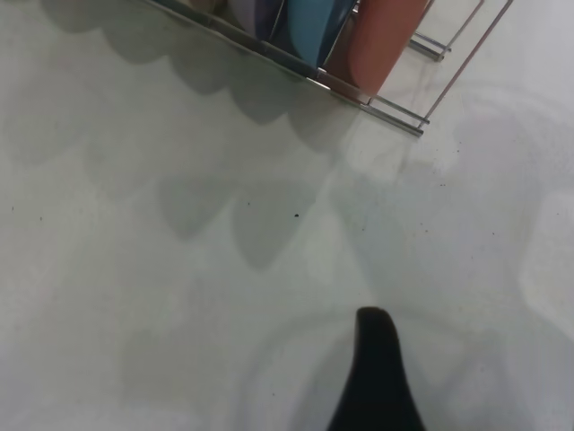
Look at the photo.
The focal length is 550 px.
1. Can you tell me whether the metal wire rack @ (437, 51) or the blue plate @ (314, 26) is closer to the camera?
the blue plate
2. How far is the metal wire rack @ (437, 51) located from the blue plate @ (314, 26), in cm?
17.8 centimeters
